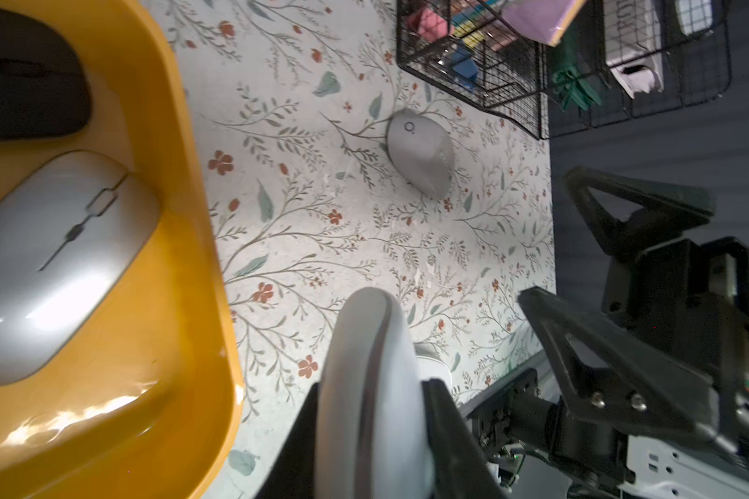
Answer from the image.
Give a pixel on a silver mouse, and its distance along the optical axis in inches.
(x=31, y=268), 5.6 in
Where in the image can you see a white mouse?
(x=420, y=157)
